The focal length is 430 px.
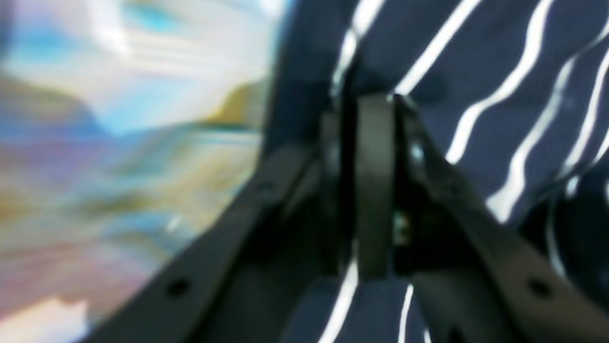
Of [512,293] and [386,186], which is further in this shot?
[386,186]

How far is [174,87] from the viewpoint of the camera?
0.098m

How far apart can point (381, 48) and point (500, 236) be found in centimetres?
6.0

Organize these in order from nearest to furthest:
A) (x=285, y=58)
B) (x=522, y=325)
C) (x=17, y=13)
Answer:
(x=522, y=325) < (x=17, y=13) < (x=285, y=58)

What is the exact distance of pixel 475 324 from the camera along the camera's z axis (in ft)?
0.228

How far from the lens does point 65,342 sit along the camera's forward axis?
0.389ft

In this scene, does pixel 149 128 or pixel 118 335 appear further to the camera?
pixel 149 128

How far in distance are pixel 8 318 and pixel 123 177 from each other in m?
0.041

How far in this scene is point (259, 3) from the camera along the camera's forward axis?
0.097 metres

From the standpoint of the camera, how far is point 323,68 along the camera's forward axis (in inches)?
4.12

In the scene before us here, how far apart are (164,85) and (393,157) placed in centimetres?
5.2

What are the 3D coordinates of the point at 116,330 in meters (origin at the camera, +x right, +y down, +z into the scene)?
(-0.023, 0.020, 0.060)

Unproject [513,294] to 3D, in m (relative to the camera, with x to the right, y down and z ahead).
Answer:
(0.030, 0.018, 0.059)

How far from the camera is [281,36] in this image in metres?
0.102

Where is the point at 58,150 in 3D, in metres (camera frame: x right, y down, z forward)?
(-0.049, -0.005, 0.095)

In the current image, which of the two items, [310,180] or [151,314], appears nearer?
[151,314]

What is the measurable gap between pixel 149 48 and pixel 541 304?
0.279ft

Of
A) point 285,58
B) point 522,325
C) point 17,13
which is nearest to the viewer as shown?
point 522,325

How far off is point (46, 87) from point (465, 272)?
0.085 metres

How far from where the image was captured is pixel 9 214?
9.8cm

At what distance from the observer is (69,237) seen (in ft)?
0.347

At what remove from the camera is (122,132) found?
0.099 m
